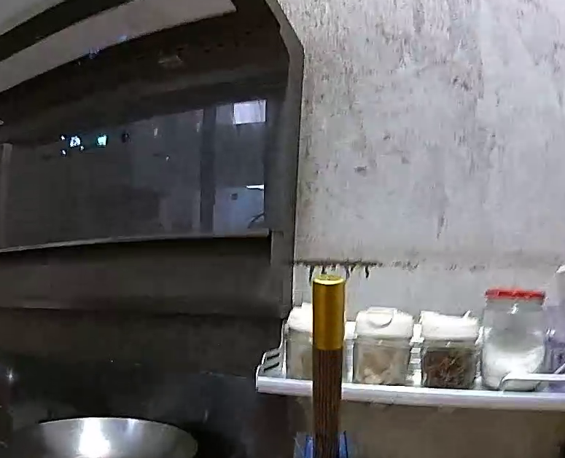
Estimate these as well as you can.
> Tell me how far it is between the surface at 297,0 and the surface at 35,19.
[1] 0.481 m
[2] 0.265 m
[1]
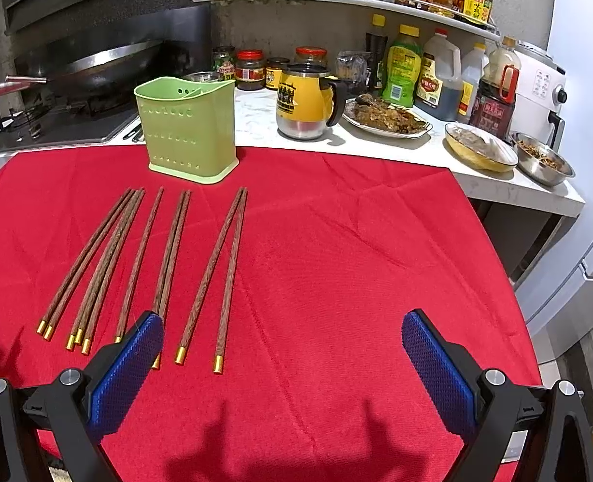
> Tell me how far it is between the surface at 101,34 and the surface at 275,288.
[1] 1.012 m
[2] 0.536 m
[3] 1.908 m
[1]
